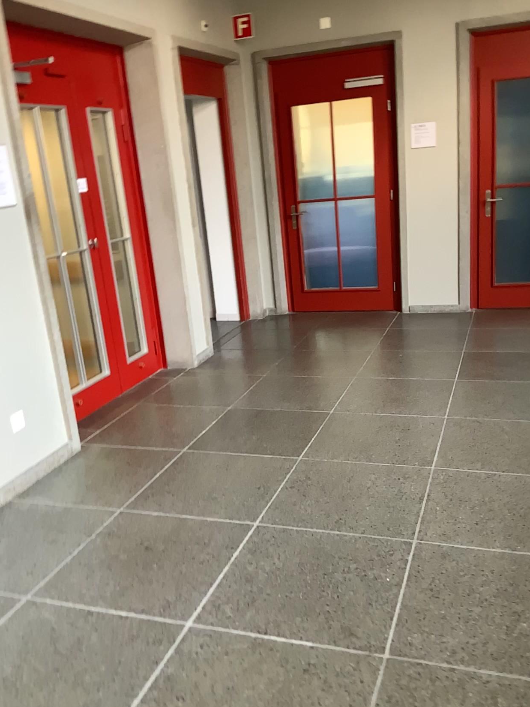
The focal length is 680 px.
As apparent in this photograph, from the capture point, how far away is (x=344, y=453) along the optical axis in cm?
364

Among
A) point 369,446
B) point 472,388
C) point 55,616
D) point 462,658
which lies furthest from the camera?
point 472,388

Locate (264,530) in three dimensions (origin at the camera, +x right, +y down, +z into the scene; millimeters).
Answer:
(-4, 764, 2945)

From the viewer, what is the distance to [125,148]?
16.3 feet

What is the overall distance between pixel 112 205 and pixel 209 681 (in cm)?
354

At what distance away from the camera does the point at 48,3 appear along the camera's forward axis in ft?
12.5

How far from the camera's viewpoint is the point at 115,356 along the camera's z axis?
485 centimetres

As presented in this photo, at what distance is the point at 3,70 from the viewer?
337 cm

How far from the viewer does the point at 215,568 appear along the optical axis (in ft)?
8.85

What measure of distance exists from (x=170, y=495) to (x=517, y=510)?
161cm

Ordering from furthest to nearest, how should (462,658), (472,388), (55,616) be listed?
(472,388)
(55,616)
(462,658)

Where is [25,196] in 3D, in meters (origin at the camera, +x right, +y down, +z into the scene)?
(-1.24, -0.82, 3.59)

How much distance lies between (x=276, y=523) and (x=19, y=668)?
117 centimetres

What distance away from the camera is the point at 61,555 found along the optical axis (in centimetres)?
290

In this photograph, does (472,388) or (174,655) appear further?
(472,388)

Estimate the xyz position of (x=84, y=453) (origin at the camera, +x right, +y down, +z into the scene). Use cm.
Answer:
(-104, 57, 395)

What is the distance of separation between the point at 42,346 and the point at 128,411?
95 cm

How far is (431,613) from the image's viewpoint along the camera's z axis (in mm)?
2315

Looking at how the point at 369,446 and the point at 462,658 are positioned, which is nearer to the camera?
the point at 462,658

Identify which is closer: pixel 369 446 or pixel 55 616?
pixel 55 616

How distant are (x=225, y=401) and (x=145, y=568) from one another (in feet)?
6.20

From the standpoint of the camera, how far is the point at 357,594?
246 cm

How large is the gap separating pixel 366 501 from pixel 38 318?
1983 mm
